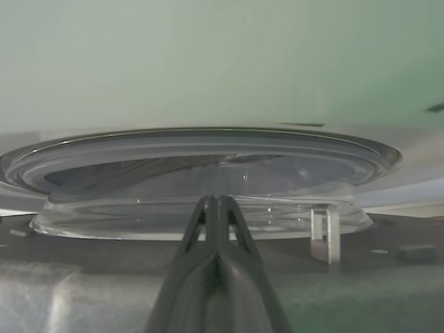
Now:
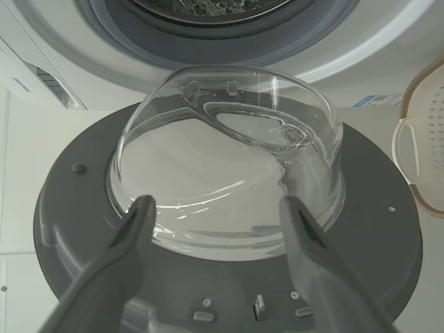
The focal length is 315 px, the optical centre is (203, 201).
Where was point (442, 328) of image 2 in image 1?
out of view
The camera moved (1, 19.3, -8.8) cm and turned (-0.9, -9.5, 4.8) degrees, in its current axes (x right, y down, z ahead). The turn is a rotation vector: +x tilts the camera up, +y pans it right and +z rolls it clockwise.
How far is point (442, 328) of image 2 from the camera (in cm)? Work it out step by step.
In image 1: out of view, so can't triangulate
Depth by eye ≈ 65.2 cm
